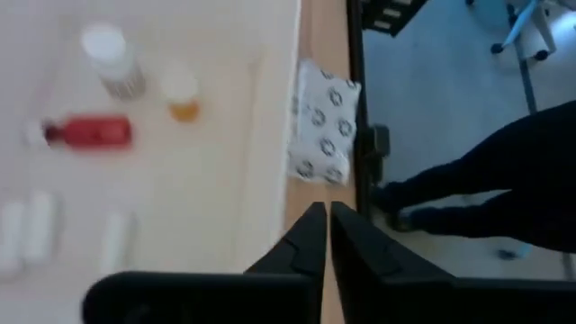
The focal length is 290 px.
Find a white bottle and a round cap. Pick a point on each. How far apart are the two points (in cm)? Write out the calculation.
White bottle: pixel (111, 54), depth: about 31.6 cm
Round cap: pixel (103, 37), depth: about 31.8 cm
Difference in the image plane: about 2.2 cm
Depth difference = 31.8 - 31.6 = 0.2 cm
Distance = sqrt(difference in the image plane^2 + depth difference^2) = sqrt(2.2^2 + 0.2^2) = 2.2 cm
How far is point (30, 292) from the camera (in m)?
0.308
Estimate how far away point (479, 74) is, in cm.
171.8
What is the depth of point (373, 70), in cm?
152.1
